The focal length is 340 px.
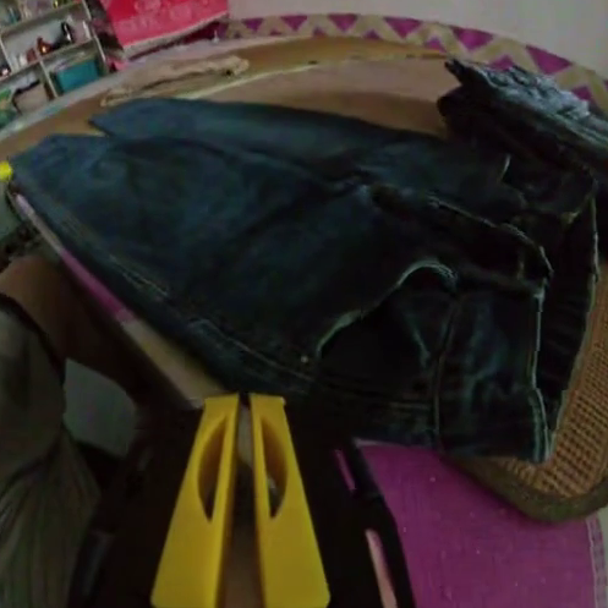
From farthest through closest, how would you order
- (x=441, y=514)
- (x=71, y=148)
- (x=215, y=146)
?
(x=71, y=148) → (x=215, y=146) → (x=441, y=514)

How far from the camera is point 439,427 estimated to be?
0.605ft

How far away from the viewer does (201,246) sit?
0.376 meters

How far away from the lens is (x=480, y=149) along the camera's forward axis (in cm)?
50.7

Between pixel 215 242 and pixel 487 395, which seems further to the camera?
pixel 215 242

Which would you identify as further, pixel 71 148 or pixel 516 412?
pixel 71 148

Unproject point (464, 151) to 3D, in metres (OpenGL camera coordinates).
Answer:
(0.247, 0.244, -0.506)

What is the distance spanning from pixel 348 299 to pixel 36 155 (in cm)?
102.3

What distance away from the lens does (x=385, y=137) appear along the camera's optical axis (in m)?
0.565

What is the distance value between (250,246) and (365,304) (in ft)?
0.475

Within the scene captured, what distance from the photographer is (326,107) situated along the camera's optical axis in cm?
75.0

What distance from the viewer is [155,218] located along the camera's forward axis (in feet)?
1.422

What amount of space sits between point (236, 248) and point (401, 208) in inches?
6.92

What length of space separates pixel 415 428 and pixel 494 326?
0.294 feet

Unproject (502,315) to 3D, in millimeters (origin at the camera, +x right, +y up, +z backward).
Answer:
(136, -1, -226)

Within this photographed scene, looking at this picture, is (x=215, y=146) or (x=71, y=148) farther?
(x=71, y=148)

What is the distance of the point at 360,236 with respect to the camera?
1.131 ft

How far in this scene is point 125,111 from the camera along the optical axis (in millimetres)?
901

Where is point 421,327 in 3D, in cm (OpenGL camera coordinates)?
(8.1, -1.3, -23.7)

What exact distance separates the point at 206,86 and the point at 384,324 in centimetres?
108.1

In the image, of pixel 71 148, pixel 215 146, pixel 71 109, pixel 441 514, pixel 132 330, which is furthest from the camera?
pixel 71 109

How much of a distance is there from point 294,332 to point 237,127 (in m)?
0.532

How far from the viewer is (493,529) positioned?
209 mm
